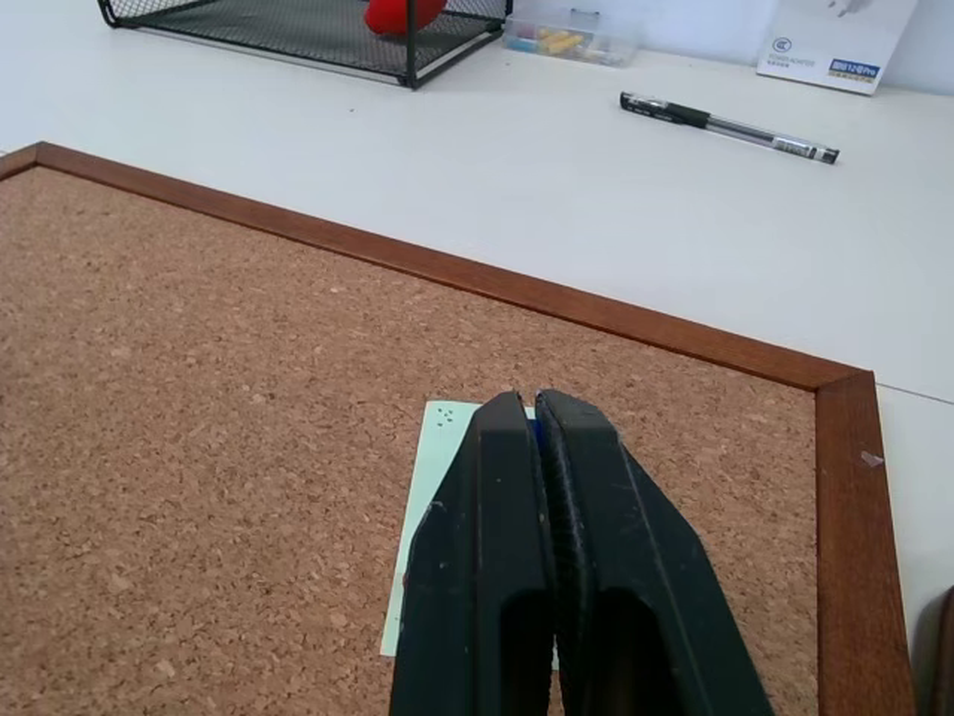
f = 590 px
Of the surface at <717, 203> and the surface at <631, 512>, the surface at <717, 203> is lower.
